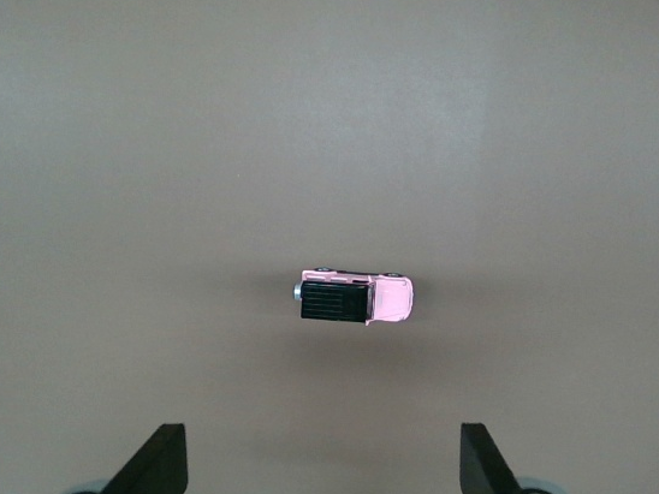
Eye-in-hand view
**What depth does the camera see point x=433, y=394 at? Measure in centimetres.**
55.3 centimetres.

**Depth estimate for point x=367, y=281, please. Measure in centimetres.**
49.8 centimetres.

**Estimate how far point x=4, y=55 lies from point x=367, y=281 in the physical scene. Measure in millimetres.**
491 millimetres.

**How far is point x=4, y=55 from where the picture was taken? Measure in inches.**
21.9 inches.

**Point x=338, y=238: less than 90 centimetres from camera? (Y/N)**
Y.

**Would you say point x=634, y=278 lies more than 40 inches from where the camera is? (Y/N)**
N.

